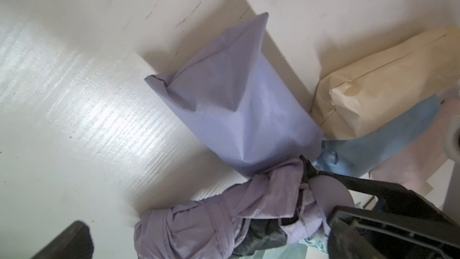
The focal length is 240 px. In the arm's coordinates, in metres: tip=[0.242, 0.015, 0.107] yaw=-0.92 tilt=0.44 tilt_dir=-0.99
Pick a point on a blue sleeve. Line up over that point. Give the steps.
Blue sleeve: pixel (387, 137)
Going straight down, the gripper lands at: (149, 108)
Offset right in the picture ≈ 0.235 m
Offset up in the picture ≈ -0.068 m
Picture right, in the arm's axes = (cos(yaw), sin(yaw)) = (cos(-0.92), sin(-0.92)) = (0.606, -0.796)
Picture up, in the arm's axes = (-sin(yaw), cos(yaw)) = (0.796, 0.606)
Move = offset right × picture right + offset up × picture up = 0.235 × (0.606, -0.796) + (-0.068) × (0.796, 0.606) = (0.088, -0.228) m
Goal = tip + move = (0.242, 0.015) + (0.088, -0.228) = (0.330, -0.213) m
Distance to move = √(0.088² + (-0.228)²) = 0.244 m
Lined up before the move (within 0.02 m)? 0.244 ≥ 0.02, so no
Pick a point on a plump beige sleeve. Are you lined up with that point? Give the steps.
Plump beige sleeve: pixel (387, 77)
Going straight down, the gripper lands at: (149, 108)
Offset right in the picture ≈ 0.190 m
Offset up in the picture ≈ 0.006 m
Picture right, in the arm's axes = (cos(yaw), sin(yaw)) = (cos(-0.92), sin(-0.92)) = (0.606, -0.796)
Picture up, in the arm's axes = (-sin(yaw), cos(yaw)) = (0.796, 0.606)
Move = offset right × picture right + offset up × picture up = 0.190 × (0.606, -0.796) + 0.006 × (0.796, 0.606) = (0.120, -0.148) m
Goal = tip + move = (0.242, 0.015) + (0.120, -0.148) = (0.362, -0.133) m
Distance to move = √(0.120² + (-0.148)²) = 0.191 m
Lined up (within 0.02 m)? 0.191 ≥ 0.02, so no
